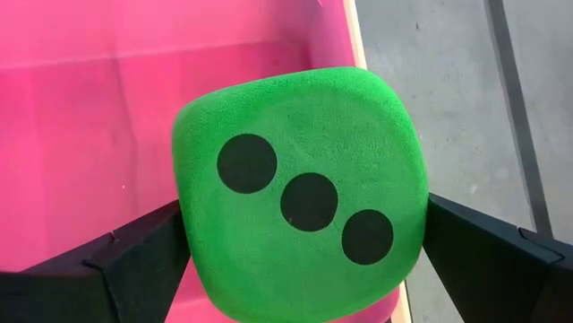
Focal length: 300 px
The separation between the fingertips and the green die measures 2.6cm.
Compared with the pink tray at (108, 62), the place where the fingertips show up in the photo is lower.
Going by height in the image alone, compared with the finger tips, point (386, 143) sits higher.
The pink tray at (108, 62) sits 19.5cm from the camera.
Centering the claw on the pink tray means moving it 12.9cm to the left and 4.8cm up.
